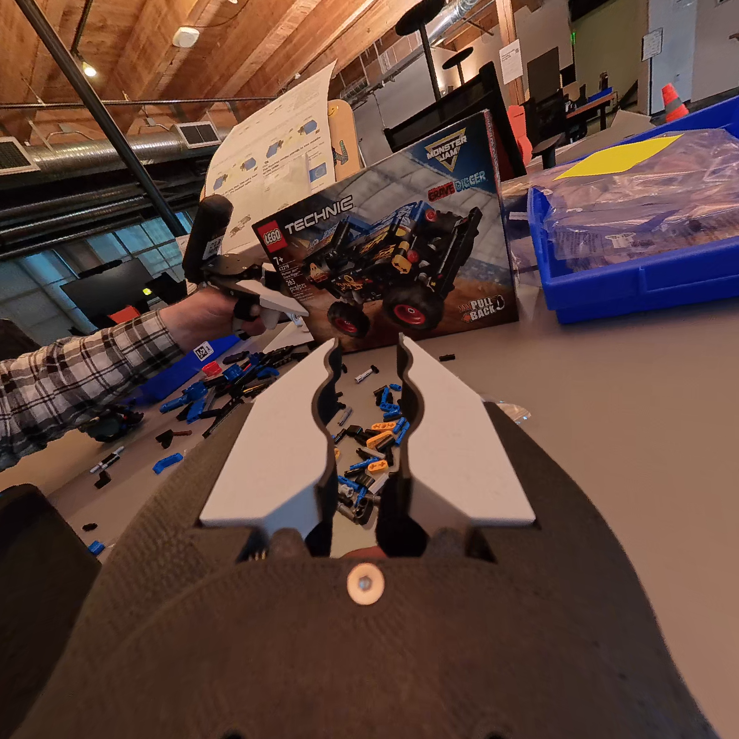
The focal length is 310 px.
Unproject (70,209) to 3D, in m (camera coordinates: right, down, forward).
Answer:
(-4.471, -2.384, 4.633)

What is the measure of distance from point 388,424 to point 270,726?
23.2 cm

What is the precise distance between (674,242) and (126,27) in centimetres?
564.0

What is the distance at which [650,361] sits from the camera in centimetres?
21.6

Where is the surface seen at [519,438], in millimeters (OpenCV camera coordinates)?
(39, 18, 81)

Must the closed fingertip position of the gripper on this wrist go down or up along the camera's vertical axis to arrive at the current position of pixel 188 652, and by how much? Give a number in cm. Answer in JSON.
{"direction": "down", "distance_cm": 5.3}

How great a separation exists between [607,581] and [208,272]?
1.499 feet

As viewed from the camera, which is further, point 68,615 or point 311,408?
point 68,615

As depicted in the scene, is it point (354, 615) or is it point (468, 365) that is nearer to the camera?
point (354, 615)

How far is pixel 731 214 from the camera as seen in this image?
23.8cm

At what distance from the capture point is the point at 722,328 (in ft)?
0.71

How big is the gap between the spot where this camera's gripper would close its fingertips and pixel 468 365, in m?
0.17

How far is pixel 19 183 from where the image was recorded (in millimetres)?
3508

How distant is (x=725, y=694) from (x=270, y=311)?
0.43 meters

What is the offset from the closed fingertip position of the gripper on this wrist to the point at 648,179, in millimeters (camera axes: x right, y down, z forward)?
(244, -152, 119)

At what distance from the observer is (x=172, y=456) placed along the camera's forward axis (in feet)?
1.21

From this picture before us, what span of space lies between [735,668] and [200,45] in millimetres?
6291

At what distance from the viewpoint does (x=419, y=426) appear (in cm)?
8.5

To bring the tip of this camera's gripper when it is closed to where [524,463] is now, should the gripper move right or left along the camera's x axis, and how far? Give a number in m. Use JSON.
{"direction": "right", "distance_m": 0.037}

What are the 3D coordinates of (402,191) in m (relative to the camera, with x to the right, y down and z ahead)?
(0.030, -0.163, 0.283)

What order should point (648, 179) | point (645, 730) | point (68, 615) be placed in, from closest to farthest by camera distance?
point (645, 730)
point (68, 615)
point (648, 179)

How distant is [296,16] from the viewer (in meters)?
4.13

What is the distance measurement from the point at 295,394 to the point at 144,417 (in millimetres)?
603

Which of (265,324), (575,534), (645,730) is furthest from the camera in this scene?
(265,324)

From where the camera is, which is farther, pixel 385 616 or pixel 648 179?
pixel 648 179

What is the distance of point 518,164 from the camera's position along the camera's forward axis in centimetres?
111.6

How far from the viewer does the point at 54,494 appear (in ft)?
1.41
